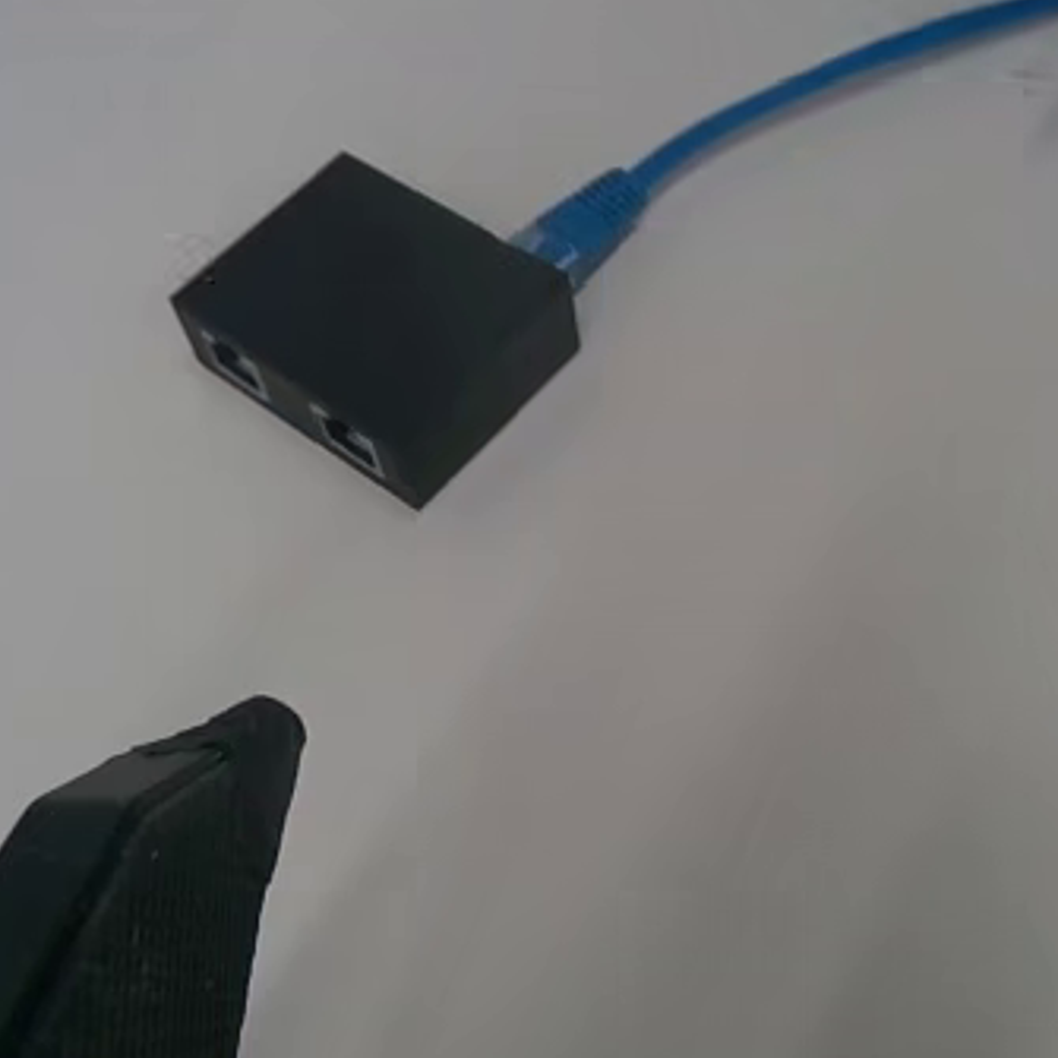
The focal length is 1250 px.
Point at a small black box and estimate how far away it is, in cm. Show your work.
Location: (371, 314)
Edges: (253, 232), (517, 410)
Apparent size = √((517 − 253)² + (410 − 232)²) = 318 px
Physical size ≈ 5.6 cm
Depth = focal length × physical size / apparent size = 1250 × 5.6 / 318 = 22.0 cm
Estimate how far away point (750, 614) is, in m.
0.195
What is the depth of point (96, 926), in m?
0.066
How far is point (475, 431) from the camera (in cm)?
20.8
